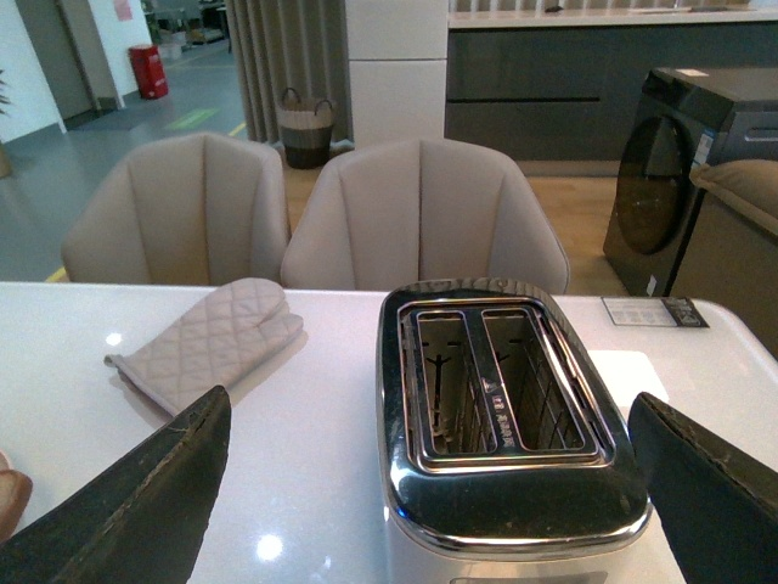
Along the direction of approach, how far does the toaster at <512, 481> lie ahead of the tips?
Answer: The toaster at <512, 481> is 4.0 in ahead.
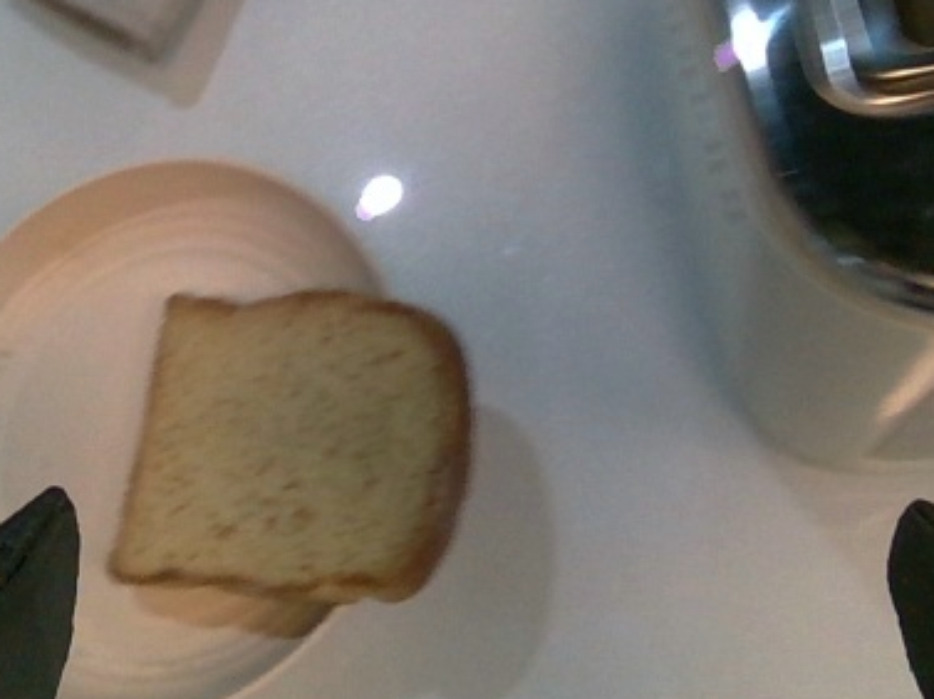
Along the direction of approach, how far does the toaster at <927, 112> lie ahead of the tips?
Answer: The toaster at <927, 112> is 4.0 in ahead.
